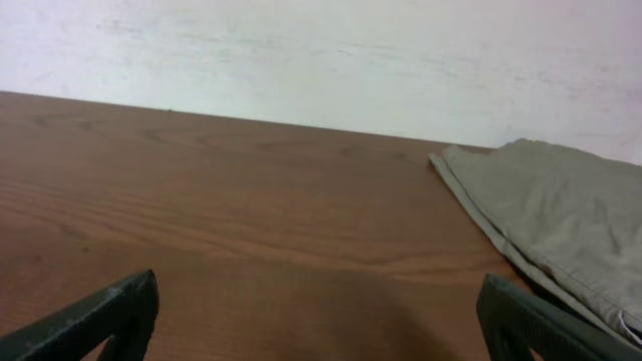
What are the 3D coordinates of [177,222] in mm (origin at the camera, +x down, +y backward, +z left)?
(48, -363, 157)

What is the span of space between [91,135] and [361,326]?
1.663ft

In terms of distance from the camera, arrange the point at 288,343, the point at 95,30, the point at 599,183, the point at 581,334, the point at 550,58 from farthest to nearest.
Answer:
the point at 95,30 > the point at 550,58 > the point at 599,183 > the point at 288,343 > the point at 581,334

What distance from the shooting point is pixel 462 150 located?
54.6cm

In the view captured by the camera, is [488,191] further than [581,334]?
Yes

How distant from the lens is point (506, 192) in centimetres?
43.6

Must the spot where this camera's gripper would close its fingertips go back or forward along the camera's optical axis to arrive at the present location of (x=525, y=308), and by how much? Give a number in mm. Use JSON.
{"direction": "back", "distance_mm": 20}

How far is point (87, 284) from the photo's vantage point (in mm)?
284

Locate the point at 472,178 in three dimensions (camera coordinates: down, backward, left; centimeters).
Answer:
(0.0, -47.5, -22.7)

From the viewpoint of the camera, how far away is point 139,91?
2.022 feet

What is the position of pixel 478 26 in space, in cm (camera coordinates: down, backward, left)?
(-23.9, -50.5, -25.2)

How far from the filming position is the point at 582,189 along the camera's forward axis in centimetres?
41.3

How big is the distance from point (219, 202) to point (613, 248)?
1.367ft

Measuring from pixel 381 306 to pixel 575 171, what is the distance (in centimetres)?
36.6

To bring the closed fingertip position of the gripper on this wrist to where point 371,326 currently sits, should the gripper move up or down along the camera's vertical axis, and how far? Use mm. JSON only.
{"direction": "down", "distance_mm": 90}

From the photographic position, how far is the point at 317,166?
49.5 centimetres

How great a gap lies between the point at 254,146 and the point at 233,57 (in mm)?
169

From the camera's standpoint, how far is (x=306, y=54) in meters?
0.55

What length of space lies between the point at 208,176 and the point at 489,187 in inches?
15.34

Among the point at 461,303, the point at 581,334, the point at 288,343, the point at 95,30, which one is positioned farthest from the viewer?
the point at 95,30

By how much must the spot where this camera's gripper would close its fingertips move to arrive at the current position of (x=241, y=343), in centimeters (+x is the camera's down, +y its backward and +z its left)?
(9.3, -15.7, 6.0)

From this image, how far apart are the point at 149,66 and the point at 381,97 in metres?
0.42

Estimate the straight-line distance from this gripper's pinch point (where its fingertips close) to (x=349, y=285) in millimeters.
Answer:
226

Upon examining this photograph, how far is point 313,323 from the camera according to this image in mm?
272

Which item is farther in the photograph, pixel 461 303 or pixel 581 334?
pixel 461 303

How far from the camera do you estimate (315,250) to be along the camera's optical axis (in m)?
0.35
